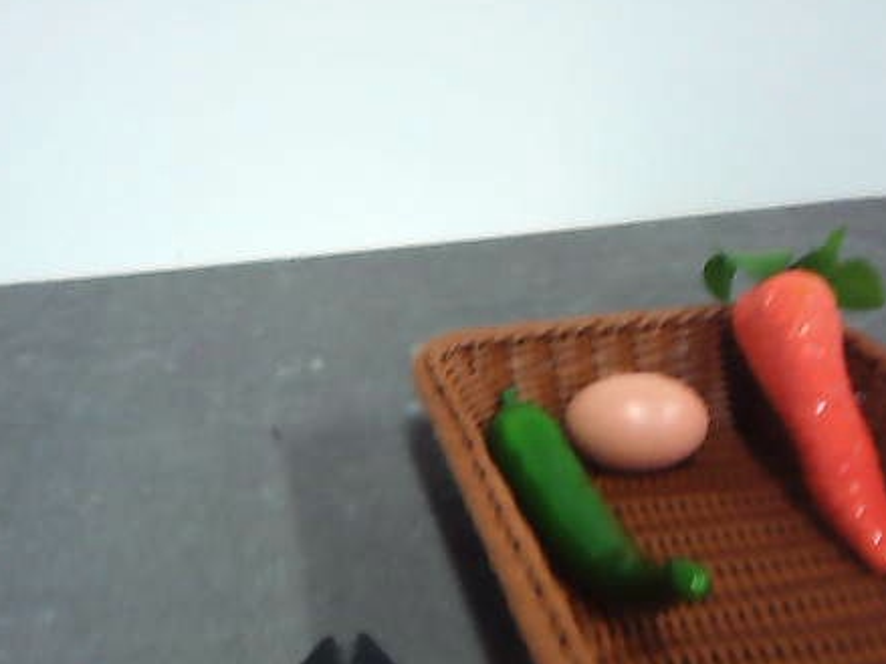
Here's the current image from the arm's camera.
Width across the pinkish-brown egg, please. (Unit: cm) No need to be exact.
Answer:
4
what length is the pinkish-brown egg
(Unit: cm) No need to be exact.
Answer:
6
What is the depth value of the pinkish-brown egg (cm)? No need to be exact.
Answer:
38
